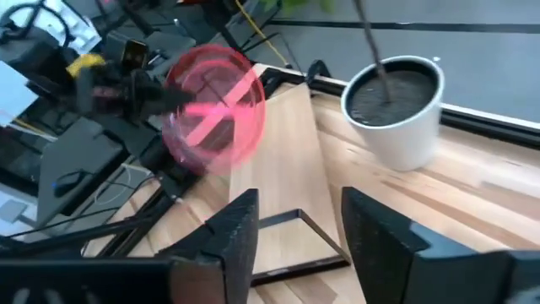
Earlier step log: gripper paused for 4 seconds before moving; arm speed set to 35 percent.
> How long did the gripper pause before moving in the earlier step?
The gripper paused for 4 seconds.
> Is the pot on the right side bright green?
No, the pot is white.
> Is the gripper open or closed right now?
The gripper is open, with a gap between its two black fingers.
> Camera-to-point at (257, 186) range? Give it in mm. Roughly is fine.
Approx. 521 millimetres
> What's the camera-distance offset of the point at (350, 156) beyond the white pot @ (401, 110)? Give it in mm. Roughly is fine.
Approx. 146 millimetres
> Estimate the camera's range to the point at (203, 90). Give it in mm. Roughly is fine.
Approx. 390 millimetres
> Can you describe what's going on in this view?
A black gripper is held open over a light wooden surface, with a white pot holding dark soil and a stem toward the right. A see-through pinkish-red round object is toward the upper left, in front of a cluttered area with cables and dark equipment.
